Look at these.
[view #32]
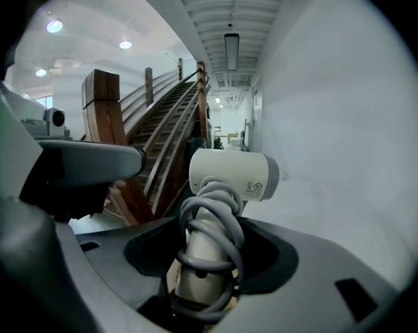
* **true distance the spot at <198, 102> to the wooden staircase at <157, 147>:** 4.6 ft
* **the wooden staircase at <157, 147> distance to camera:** 5.0 ft
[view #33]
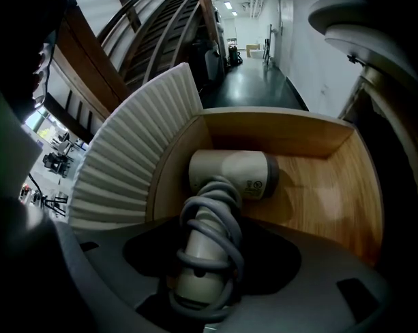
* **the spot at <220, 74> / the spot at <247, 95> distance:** 2.3 ft
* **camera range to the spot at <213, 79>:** 4.2 ft
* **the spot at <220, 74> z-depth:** 4.6 ft
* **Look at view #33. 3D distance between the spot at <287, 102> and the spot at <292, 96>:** 0.8 ft
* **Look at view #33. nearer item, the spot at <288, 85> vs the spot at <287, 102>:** The spot at <287, 102>
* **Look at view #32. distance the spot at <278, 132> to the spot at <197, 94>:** 5.6 ft
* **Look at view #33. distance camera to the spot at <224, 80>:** 5.4 ft
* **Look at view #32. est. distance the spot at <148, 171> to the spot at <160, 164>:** 1.8 ft
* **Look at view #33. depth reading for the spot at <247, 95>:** 4.1 ft
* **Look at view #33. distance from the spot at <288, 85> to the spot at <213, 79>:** 4.3 ft
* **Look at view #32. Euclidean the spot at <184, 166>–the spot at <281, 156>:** 4.8 ft
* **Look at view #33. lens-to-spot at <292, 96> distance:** 3.5 ft
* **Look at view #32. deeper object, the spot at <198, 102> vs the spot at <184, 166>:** The spot at <198, 102>
